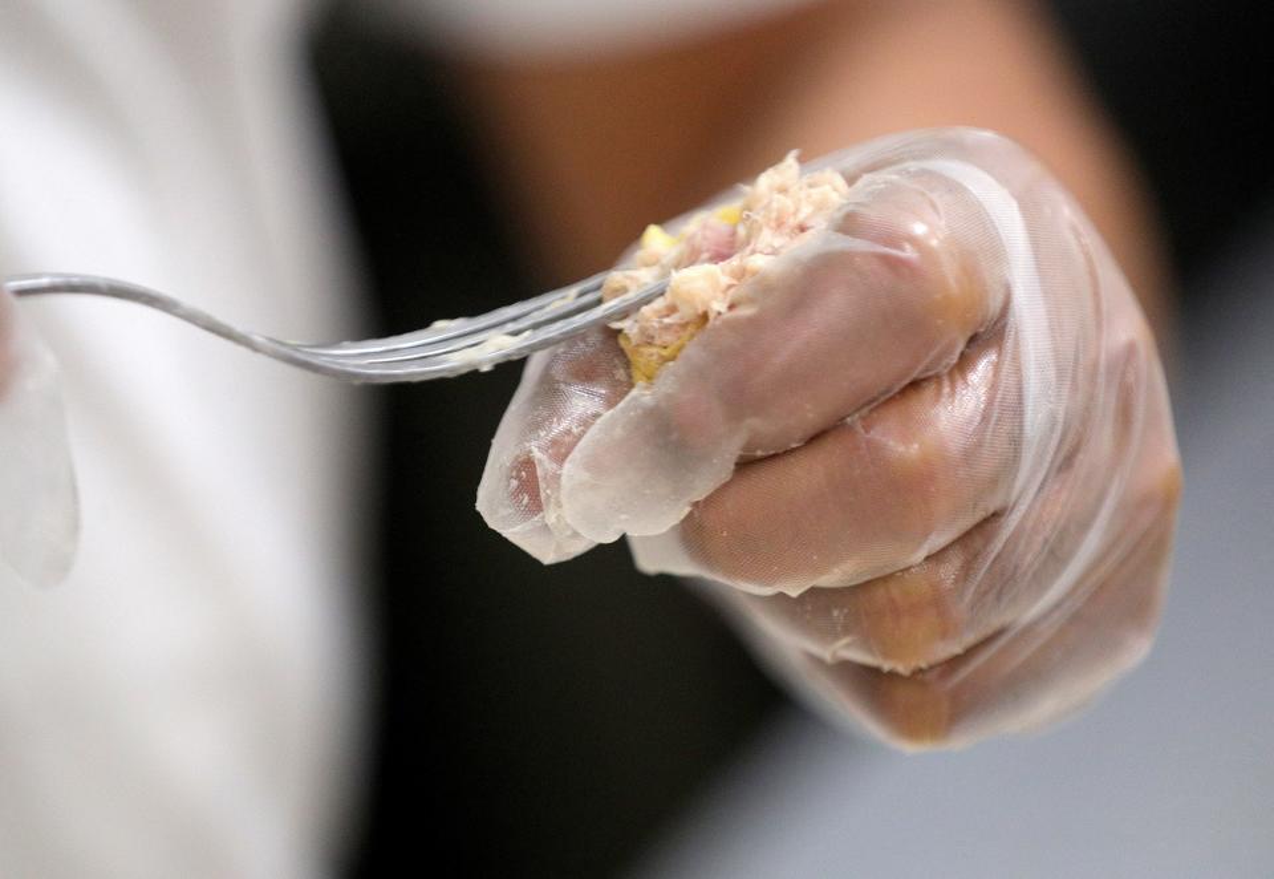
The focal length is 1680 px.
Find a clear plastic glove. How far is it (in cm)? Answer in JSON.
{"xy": [887, 453], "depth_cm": 26.7}
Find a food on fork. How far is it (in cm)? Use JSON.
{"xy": [715, 260], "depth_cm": 27.9}
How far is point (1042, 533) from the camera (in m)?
0.289
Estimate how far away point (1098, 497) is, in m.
0.300
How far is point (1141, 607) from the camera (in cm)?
31.8
